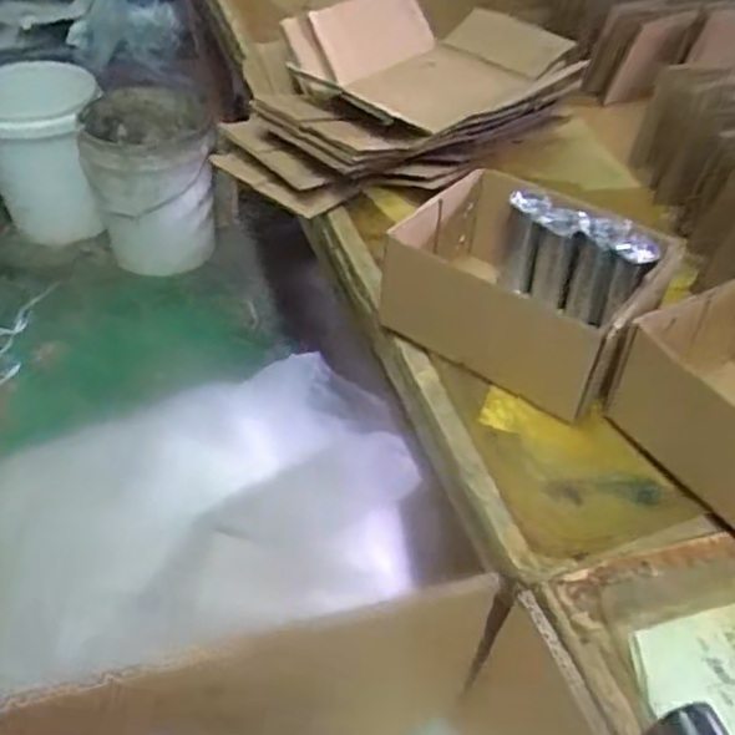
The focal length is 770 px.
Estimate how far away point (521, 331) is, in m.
0.60
